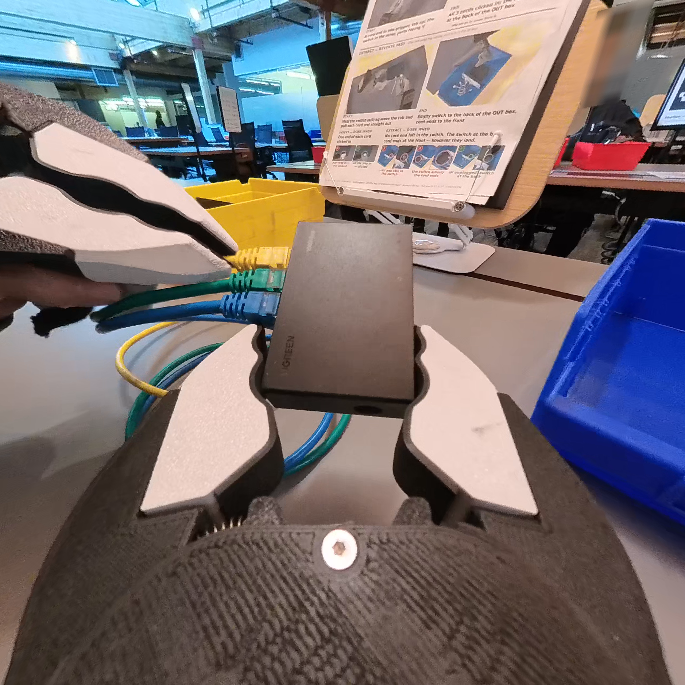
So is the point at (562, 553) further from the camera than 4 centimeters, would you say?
yep
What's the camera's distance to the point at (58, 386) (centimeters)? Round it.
26
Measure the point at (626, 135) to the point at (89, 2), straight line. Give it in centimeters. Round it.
792
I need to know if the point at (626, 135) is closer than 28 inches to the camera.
nope
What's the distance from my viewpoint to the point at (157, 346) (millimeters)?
307
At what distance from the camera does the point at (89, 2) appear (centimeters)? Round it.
482
